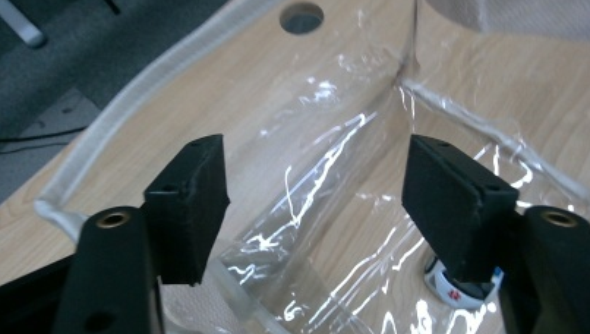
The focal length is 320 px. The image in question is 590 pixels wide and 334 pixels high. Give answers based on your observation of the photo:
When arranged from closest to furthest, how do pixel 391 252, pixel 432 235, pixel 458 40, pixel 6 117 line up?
pixel 432 235, pixel 391 252, pixel 458 40, pixel 6 117

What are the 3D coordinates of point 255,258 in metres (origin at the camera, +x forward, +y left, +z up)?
(0.258, 0.032, -0.074)

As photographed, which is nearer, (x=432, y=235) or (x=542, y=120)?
(x=432, y=235)

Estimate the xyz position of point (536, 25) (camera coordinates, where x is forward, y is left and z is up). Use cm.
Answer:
(15.8, -12.1, 7.1)

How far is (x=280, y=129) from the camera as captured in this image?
0.984 feet

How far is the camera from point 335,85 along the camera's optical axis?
31.4 centimetres

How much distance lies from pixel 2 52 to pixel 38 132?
43.0 cm

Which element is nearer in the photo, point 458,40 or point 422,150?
point 422,150

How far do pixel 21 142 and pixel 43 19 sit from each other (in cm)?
54.8

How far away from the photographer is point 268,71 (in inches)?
12.85

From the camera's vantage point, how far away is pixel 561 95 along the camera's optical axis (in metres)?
0.300

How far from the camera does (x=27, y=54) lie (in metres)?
1.216

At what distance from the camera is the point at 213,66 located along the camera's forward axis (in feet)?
1.093

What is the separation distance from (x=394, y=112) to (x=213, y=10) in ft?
3.761

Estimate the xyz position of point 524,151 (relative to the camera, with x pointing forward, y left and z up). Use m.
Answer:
(0.278, -0.203, 0.014)

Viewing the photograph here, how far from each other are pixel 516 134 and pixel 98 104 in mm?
1227

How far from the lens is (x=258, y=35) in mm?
344

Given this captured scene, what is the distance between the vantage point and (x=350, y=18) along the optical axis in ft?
1.132

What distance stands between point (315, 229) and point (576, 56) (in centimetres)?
31.5

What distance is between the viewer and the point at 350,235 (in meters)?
0.261

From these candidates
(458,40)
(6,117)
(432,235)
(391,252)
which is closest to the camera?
(432,235)

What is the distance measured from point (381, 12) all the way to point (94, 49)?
1239 millimetres

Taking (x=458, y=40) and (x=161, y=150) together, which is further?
(x=458, y=40)
